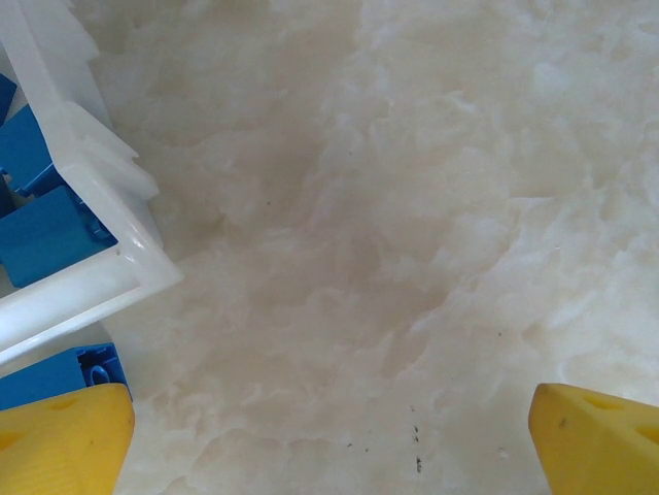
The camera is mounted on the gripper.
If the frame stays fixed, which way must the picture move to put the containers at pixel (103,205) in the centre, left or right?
right

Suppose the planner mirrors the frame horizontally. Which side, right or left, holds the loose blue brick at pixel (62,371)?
right

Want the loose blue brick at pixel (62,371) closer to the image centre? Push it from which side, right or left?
left

